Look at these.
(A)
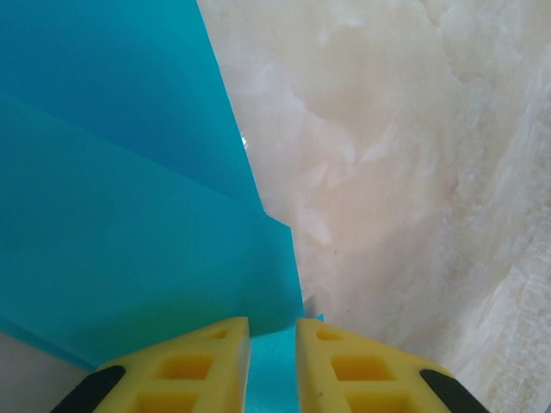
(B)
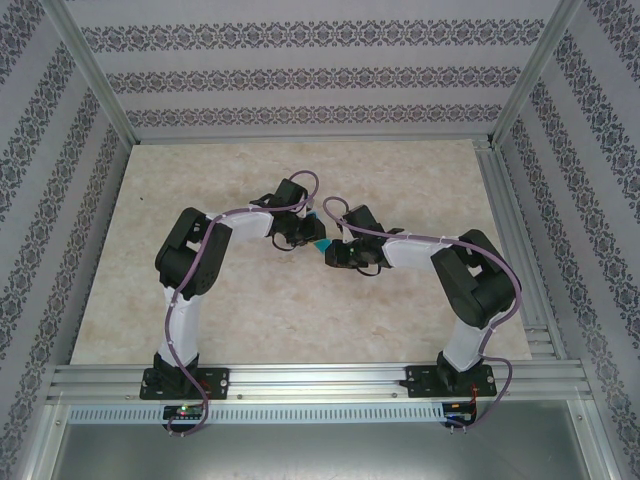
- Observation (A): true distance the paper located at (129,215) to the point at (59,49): 3.1 cm.
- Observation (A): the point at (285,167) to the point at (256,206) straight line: 1.3 cm.
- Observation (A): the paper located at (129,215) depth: 6.9 cm.
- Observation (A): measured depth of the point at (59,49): 5.5 cm.
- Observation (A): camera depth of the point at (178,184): 7.4 cm.
